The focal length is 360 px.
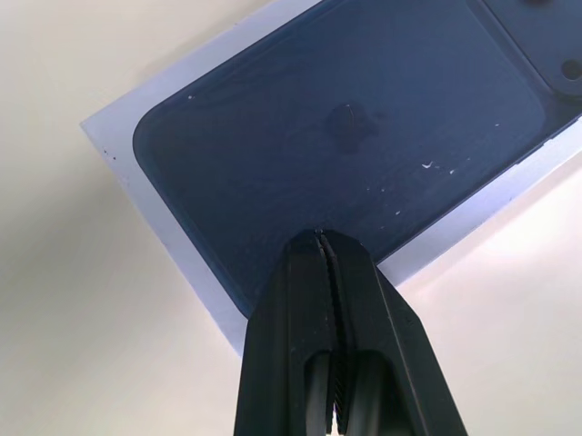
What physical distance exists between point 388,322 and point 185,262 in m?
0.056

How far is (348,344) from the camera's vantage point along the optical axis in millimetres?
59

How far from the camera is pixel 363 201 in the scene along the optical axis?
9.9 centimetres

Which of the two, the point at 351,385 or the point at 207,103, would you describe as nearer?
the point at 351,385

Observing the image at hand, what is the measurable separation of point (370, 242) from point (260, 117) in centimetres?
4.7

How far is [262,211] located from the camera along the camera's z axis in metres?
0.099

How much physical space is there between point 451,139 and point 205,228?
0.074 m

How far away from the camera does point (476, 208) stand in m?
0.102

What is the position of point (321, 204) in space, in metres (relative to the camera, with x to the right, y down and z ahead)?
(0.010, -0.004, 0.099)

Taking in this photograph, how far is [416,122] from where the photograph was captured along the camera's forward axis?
0.103m

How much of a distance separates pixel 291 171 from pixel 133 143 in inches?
1.74

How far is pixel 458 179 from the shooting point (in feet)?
0.335

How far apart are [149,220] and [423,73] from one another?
0.293 ft

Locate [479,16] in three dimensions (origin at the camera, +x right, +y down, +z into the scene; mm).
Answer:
(60, -63, 110)

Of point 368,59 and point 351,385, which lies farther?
point 368,59

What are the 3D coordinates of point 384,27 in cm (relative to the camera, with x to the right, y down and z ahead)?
(3.0, -5.8, 10.8)

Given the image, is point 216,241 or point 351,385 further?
point 216,241

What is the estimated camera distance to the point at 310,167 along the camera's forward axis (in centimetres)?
10.0

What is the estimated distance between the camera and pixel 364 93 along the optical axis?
0.104 metres

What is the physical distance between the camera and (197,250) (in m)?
0.096

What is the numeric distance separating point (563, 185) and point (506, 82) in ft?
0.179
